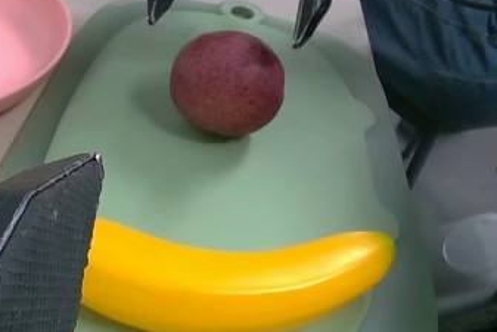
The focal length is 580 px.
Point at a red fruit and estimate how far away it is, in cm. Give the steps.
Position in the image: (227, 75)
Edge pixels: (170, 84), (283, 84)
Span in the image = 283 - 170 = 113 px
Physical span ≈ 6.1 cm
Depth = focal length · physical span / span in the image = 580 · 6.1 / 113 = 31.3 cm
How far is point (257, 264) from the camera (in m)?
0.223
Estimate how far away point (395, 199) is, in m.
0.317
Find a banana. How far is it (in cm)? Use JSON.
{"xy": [155, 285], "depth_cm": 20.6}
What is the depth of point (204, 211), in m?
0.276
